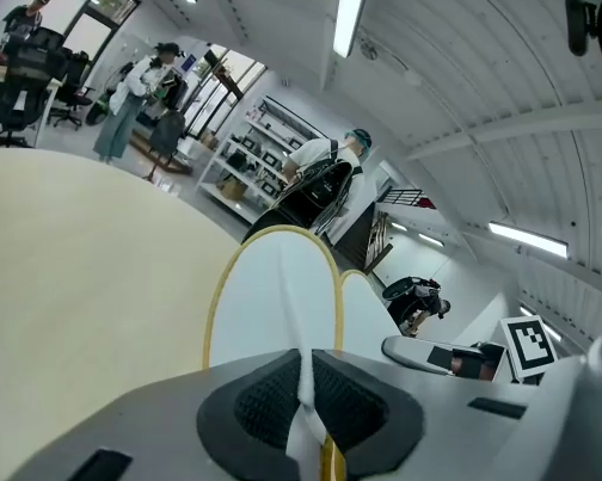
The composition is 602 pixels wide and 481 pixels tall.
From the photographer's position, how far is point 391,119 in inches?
103.42

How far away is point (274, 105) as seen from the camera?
8.531 ft

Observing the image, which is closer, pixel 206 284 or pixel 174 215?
pixel 206 284

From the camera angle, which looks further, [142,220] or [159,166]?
[159,166]

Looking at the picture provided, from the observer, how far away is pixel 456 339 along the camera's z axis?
2.89m

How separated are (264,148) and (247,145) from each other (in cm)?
28.7

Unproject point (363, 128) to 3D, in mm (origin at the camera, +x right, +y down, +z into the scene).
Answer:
(1136, -2110, 3024)

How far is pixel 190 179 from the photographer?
123.16 inches

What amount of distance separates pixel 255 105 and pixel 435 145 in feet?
9.21

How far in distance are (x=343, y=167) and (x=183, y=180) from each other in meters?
3.02

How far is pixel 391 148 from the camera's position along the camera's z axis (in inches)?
119.02

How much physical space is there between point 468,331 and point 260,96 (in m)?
6.10

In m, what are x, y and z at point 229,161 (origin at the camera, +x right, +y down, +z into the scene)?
(-1.224, -1.383, 2.950)

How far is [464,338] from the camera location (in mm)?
2775

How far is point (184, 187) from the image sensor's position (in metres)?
2.68

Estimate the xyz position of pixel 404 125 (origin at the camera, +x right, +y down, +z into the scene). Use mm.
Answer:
(1667, -1936, 2517)

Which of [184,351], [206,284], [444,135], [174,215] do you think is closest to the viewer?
[184,351]

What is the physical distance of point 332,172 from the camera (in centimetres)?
111.1

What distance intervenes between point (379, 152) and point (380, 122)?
0.57m

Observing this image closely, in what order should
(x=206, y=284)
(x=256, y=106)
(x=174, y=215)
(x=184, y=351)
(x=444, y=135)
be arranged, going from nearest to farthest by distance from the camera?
(x=184, y=351), (x=206, y=284), (x=174, y=215), (x=444, y=135), (x=256, y=106)

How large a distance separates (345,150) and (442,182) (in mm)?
3027

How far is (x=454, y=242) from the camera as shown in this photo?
4.31 metres

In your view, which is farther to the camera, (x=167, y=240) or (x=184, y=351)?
(x=167, y=240)
